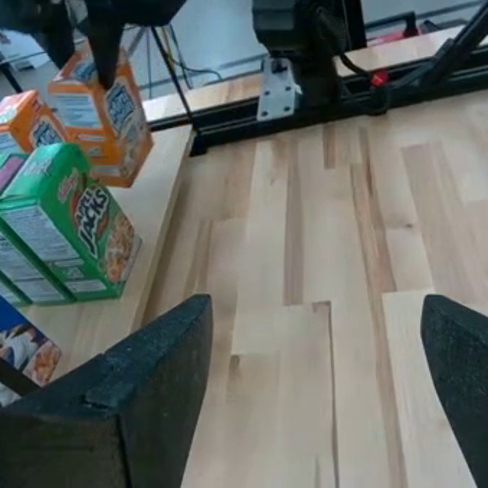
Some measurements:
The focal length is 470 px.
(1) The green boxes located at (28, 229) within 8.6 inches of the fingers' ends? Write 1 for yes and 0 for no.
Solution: 0
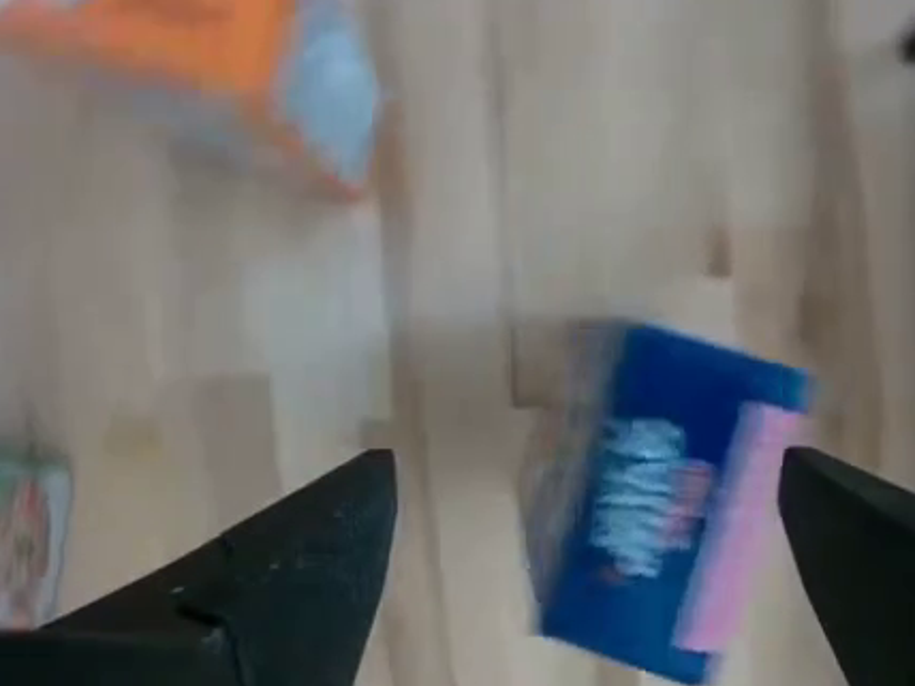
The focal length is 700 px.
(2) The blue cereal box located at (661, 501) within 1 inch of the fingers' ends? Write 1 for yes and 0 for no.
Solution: 0
